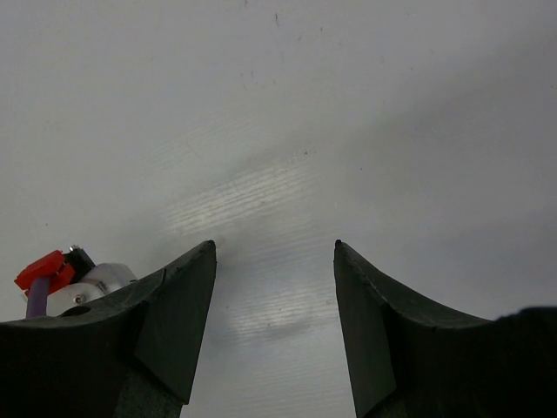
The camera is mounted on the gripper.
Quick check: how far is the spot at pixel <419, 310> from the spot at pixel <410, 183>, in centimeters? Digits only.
21.1
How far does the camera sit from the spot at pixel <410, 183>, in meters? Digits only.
0.269
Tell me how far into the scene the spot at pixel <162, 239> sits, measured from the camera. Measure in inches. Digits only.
13.6
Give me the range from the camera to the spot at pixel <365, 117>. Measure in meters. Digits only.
0.278
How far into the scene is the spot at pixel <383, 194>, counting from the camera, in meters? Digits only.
0.276
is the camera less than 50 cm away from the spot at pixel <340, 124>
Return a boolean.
true
